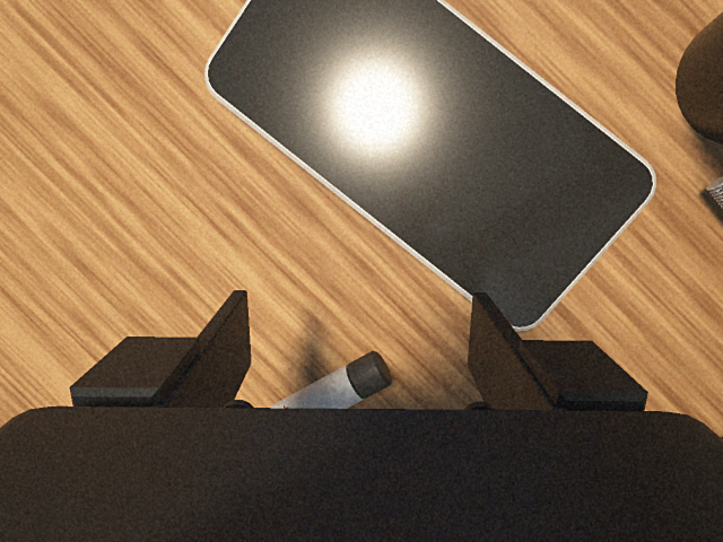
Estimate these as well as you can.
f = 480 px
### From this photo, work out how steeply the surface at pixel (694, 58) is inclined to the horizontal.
roughly 83°

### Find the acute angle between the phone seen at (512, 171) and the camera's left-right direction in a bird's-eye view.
roughly 38°

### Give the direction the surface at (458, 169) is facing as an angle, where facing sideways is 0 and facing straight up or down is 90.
roughly 90°

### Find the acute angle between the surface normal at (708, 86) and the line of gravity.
roughly 84°

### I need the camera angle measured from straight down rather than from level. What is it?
roughly 10°

